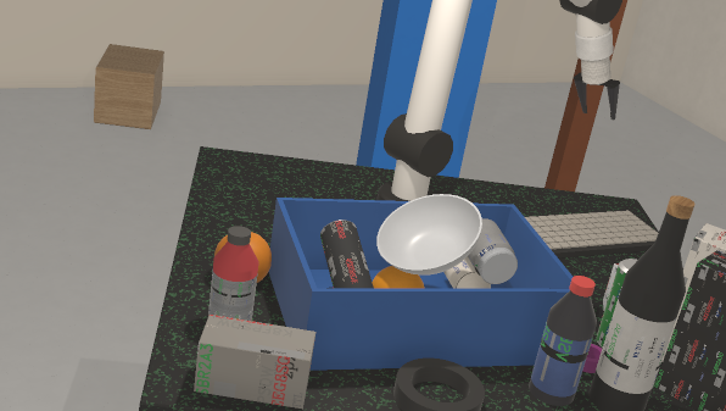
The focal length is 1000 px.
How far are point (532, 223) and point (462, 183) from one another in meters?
0.203

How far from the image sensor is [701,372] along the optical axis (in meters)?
1.335

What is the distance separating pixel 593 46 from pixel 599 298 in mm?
575

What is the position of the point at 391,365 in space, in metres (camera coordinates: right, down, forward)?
(0.038, 0.212, 1.328)

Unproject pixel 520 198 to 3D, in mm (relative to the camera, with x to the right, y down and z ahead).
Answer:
(300, -14, 1902)

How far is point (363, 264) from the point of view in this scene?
1365 millimetres

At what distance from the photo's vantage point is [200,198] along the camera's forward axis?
5.557ft

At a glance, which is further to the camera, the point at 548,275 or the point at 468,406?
the point at 548,275

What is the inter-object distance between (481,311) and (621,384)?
0.203 meters

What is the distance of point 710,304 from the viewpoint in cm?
130.3

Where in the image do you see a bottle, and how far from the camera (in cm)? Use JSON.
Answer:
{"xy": [564, 345], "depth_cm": 127.3}

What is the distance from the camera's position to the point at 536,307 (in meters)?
1.344

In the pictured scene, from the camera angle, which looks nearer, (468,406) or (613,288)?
(468,406)

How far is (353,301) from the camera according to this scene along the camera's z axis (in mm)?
1266

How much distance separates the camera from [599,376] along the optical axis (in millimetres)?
1315

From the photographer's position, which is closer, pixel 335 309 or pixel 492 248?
pixel 335 309

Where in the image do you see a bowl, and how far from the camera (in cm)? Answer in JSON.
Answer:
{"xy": [430, 234], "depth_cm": 146.3}

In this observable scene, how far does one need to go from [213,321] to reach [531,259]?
1.674ft

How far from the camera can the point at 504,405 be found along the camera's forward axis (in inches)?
50.98
